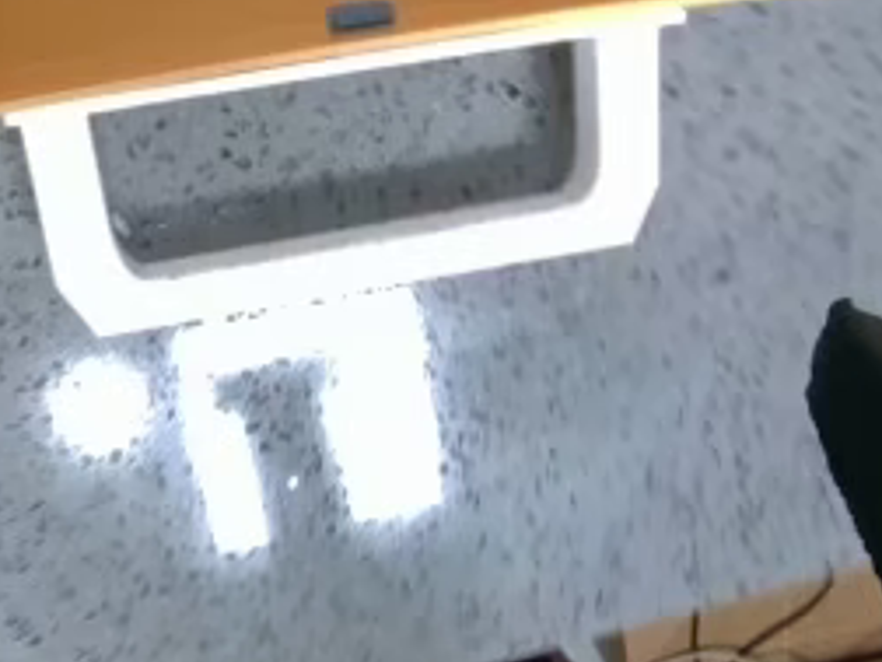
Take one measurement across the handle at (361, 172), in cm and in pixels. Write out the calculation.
Actual size ≈ 14.5 cm
Endpoints: (44, 227), (658, 122)
Size in the image = √((658 - 44)² + (227 - 122)²) = 623 px
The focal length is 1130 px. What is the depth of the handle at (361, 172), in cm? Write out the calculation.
Depth = focal length × actual size / size in the image = 1130 × 14.5 / 623 = 26.3 cm
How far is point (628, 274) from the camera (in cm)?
31.7
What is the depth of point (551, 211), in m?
0.273
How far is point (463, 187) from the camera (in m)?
0.300
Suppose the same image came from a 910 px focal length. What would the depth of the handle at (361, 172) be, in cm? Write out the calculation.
Depth = focal length × actual size / size in the image = 910 × 14.5 / 623 = 21.2 cm
